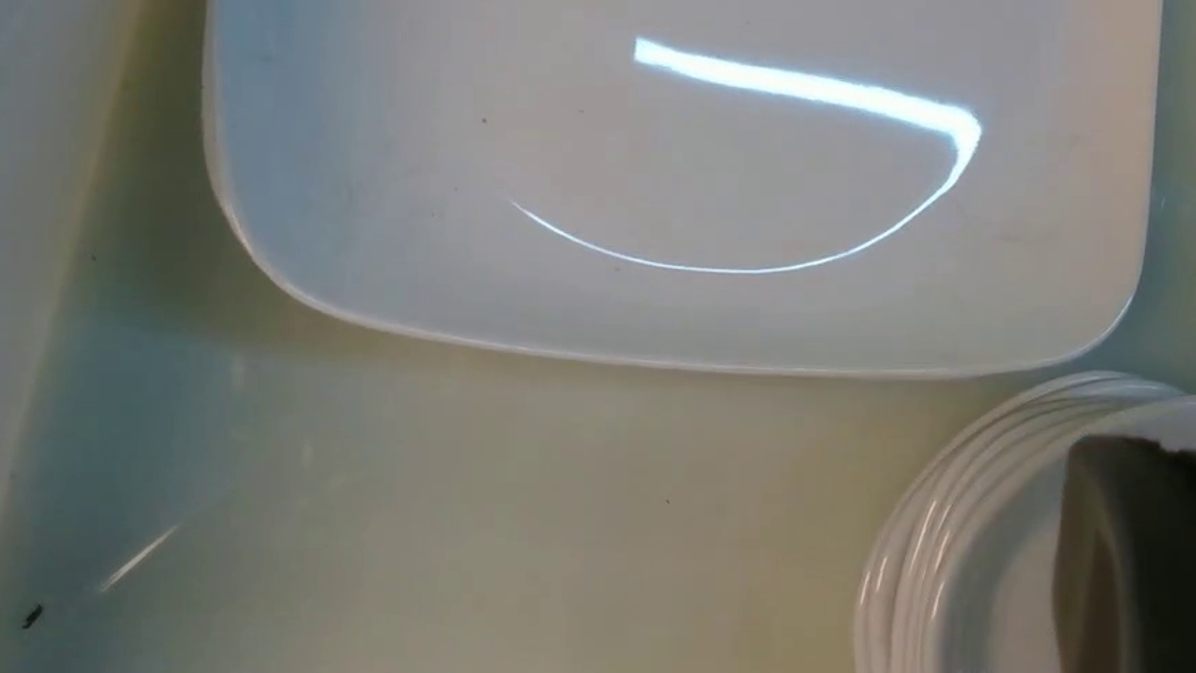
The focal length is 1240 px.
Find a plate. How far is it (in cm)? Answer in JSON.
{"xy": [694, 35], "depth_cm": 31.4}
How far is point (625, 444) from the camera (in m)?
0.333
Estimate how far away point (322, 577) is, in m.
0.308
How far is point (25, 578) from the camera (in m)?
0.288
